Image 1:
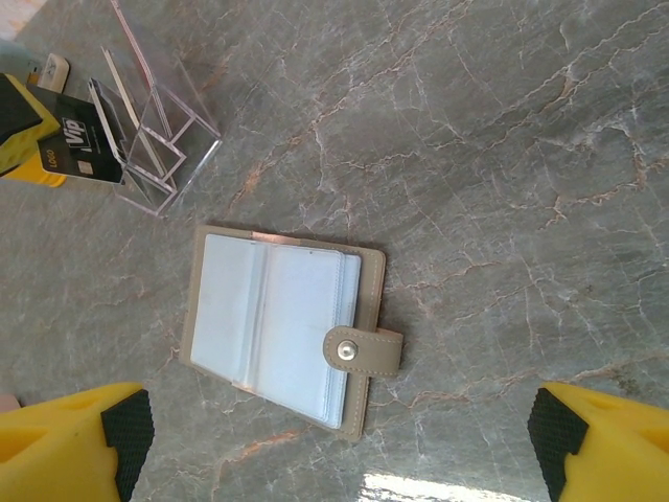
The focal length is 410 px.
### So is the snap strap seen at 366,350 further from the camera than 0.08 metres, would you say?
yes

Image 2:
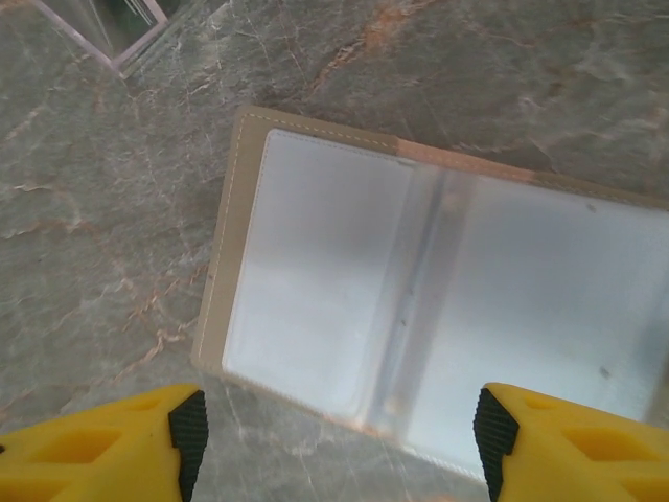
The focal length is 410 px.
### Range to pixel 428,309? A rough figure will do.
approximately 0.13 metres

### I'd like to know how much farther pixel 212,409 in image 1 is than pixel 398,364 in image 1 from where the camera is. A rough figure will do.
approximately 0.09 metres

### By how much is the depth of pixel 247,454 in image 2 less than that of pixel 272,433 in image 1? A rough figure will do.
0.09 metres

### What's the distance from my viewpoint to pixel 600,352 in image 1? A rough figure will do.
approximately 0.16 metres

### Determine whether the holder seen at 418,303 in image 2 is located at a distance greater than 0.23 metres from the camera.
no

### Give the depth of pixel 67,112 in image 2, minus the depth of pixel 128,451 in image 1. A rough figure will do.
0.09 metres

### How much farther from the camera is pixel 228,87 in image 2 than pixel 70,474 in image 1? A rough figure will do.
0.09 metres

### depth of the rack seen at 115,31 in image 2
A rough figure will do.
approximately 0.15 metres

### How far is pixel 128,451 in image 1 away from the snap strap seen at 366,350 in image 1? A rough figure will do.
approximately 0.13 metres

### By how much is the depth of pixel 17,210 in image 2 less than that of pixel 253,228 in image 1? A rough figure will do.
0.08 metres

